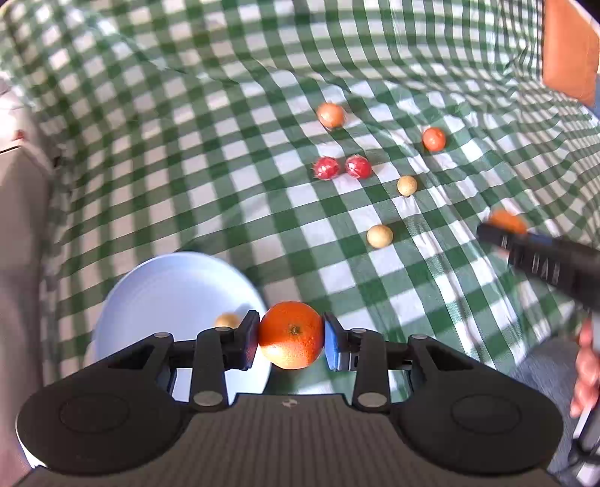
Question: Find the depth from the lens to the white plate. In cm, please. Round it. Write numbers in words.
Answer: twenty-eight centimetres

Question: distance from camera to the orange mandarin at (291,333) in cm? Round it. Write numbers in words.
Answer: thirteen centimetres

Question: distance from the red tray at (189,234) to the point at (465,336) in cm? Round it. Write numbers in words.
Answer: can't see any red tray

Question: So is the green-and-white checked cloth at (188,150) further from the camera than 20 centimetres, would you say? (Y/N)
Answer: Y

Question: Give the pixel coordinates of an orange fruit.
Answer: (434,139)

